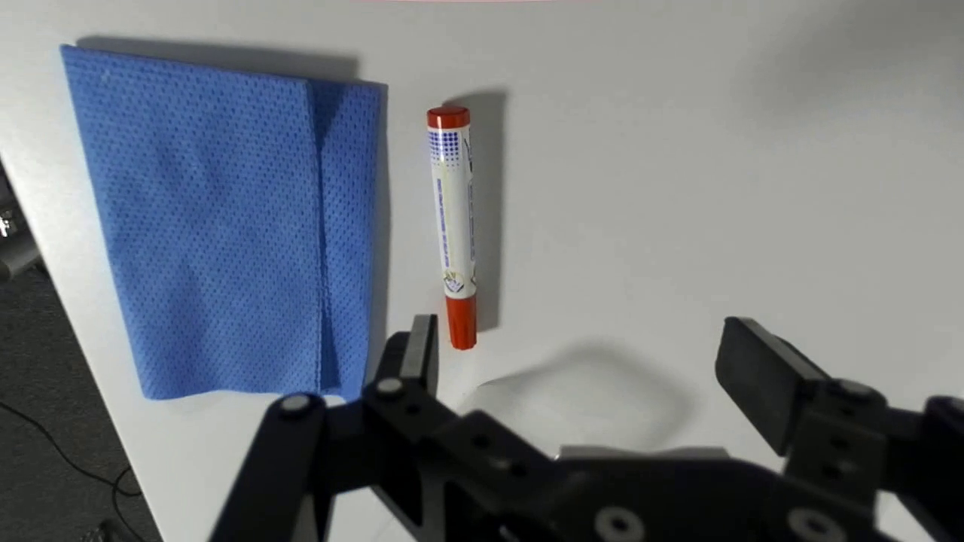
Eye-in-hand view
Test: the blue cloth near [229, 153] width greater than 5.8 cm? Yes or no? Yes
